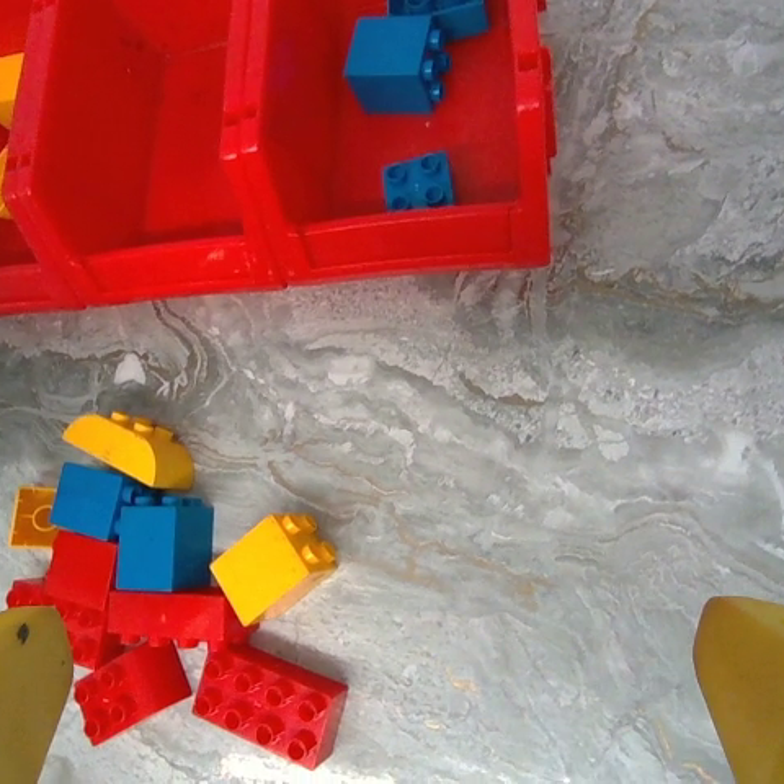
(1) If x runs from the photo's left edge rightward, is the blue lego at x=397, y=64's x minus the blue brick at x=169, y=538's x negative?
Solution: No.
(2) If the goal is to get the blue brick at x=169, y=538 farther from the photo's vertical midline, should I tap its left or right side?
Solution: Right.
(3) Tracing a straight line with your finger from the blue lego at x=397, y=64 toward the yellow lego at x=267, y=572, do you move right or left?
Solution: Left.
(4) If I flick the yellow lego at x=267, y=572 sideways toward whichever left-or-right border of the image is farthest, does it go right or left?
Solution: Right.
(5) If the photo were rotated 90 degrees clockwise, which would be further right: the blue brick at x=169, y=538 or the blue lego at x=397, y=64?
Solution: The blue lego.
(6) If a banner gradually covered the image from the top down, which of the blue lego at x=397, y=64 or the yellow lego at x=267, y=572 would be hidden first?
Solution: The blue lego.
